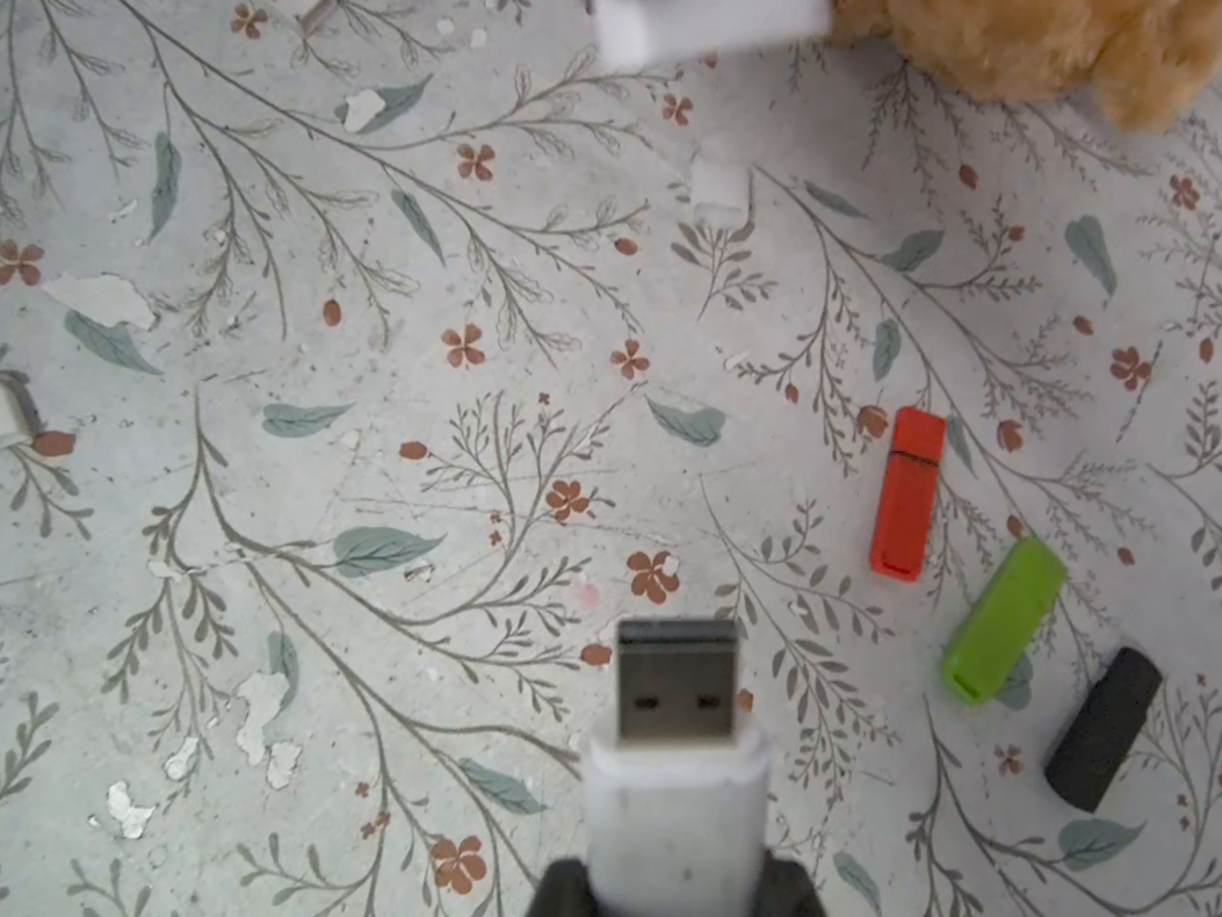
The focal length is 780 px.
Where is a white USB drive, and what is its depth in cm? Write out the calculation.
Position in the image: (679, 749)
Opposite edges: (586, 816), (765, 816)
Apparent size = 765 − 586 = 179 px
Actual size ≈ 1.9 cm
Distance from the camera = focal length × actual size ÷ apparent size = 780 × 1.9 ÷ 179 = 8.3 cm
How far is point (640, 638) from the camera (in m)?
0.082
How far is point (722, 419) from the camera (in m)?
0.267
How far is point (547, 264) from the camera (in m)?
0.266
